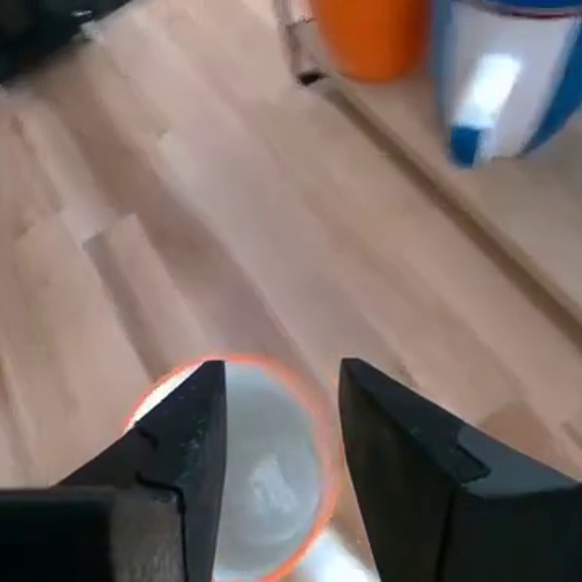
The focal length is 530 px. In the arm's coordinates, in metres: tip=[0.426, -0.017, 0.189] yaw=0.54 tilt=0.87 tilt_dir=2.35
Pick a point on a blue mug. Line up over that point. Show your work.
Blue mug: at (527, 54)
Where the gripper would land: (357, 493)
Error right in the image ≈ 0.091 m
Error up in the image ≈ 0.146 m
Image right, in the arm's axes = (cos(yaw), sin(yaw)) = (cos(0.54), sin(0.54)) = (0.858, 0.514)
Image up, in the arm's axes = (-sin(yaw), cos(yaw)) = (-0.514, 0.858)
Move = error right · image right + error up · image up = 0.091 · (0.858, 0.514) + 0.146 · (-0.514, 0.858) = (0.003, 0.172) m
Goal = tip + move = (0.426, -0.017) + (0.003, 0.172) = (0.429, 0.155) m
Length of the move = √(0.003² + 0.172²) = 0.172 m
Lined up to begin with (within 0.02 m)? 0.172 ≥ 0.02, so no
